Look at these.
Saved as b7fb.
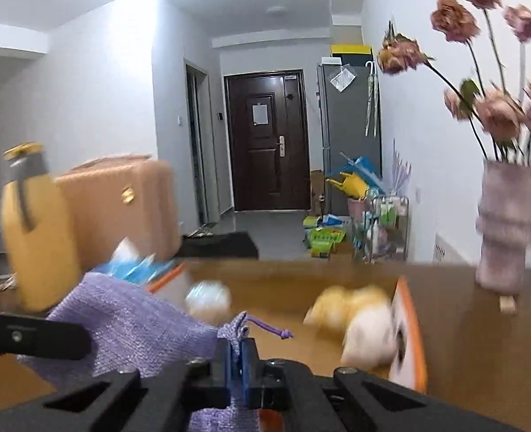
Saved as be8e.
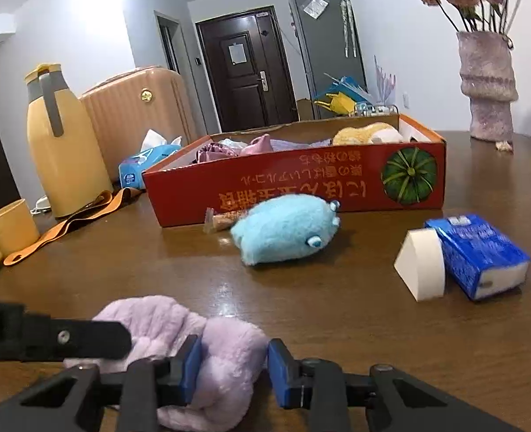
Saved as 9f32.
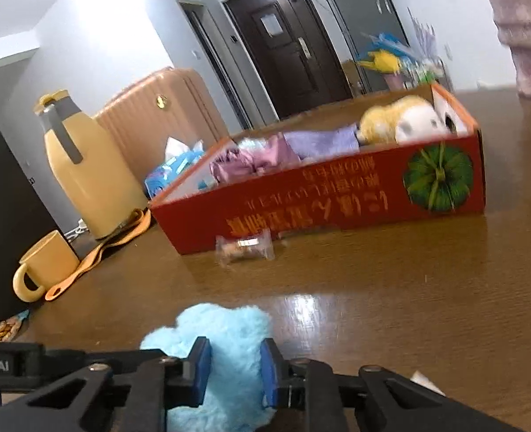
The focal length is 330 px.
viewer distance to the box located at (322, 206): 0.28 m
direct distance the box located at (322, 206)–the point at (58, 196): 4.41 m
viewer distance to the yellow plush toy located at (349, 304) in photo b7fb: 0.39 m
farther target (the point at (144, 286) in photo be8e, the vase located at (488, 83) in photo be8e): the vase located at (488, 83) in photo be8e
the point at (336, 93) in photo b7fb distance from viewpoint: 2.90 m
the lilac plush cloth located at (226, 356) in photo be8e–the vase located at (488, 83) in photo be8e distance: 0.71 m
